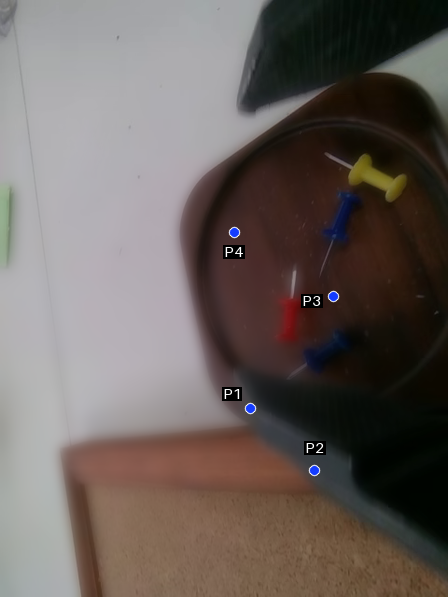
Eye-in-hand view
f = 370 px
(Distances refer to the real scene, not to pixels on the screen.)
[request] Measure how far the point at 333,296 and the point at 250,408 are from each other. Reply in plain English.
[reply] Around 48 mm, point to point.
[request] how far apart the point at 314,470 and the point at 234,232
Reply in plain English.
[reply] About 93 mm, straight-line.
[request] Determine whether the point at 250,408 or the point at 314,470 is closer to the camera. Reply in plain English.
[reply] Going with the point at 314,470.
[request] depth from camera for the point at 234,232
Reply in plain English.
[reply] The camera is 137 mm from the point at 234,232.
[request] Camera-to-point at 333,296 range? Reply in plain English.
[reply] 113 mm or so.
